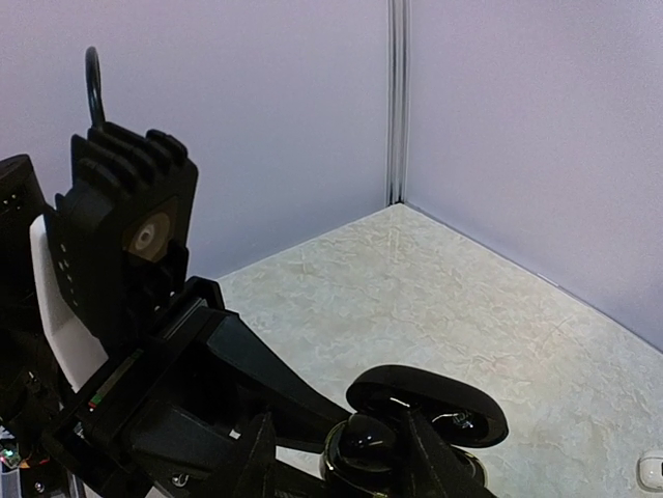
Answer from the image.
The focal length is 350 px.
### Check whether the distance from the camera to the surface at 615,433 exceeds 20 cm. Write 1 for yes and 0 for no.
1

### Camera-to-surface at 582,87 range?
37.6 cm

### What distance is the surface at 171,250 from the camera at?
8.9 cm

### Less than 20 cm from the camera: is that where the surface at 410,30 is? Write 1 for yes and 0 for no.
0

### What distance is the surface at 513,426 from the camera at?
32.0 cm

### Length of the straight line joining the surface at 582,87 and the surface at 171,250?
53.8 cm

### 40 cm: is the surface at 328,99 farther than that from the camera? Write 1 for yes and 0 for no.
1

